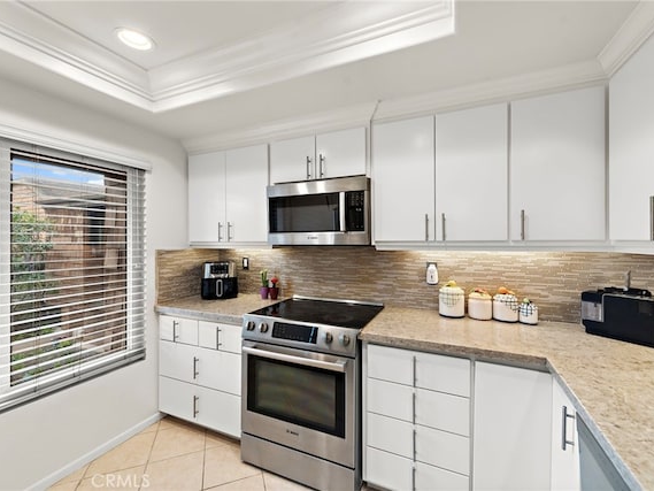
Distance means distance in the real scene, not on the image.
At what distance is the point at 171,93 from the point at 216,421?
7.34 ft

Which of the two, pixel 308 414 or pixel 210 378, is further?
pixel 210 378

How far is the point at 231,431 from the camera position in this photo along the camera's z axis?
2.16 m

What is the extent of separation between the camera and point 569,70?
1563 millimetres

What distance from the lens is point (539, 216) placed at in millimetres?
1671

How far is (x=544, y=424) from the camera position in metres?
1.37

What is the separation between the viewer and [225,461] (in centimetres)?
205

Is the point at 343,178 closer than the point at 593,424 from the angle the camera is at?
No

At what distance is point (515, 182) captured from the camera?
1712 millimetres

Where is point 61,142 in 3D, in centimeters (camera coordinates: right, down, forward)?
(-161, -63, 189)

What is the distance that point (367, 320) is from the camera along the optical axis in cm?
192

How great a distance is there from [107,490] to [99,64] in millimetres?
2419

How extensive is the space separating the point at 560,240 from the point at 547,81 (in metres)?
0.84

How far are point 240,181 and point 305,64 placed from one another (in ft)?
3.82

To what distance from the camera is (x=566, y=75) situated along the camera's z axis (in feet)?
5.17

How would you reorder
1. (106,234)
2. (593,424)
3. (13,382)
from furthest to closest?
(106,234) > (13,382) > (593,424)

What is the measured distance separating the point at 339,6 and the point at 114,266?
2192 millimetres

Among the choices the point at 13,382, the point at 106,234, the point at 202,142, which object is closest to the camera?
the point at 13,382

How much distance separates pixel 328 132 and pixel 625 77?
1.53 metres

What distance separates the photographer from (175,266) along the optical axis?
267 cm

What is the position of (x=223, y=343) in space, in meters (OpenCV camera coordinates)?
(-0.73, 0.69, 2.18)

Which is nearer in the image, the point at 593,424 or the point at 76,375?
the point at 593,424

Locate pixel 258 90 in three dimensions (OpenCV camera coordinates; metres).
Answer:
(-0.39, -0.87, 1.75)
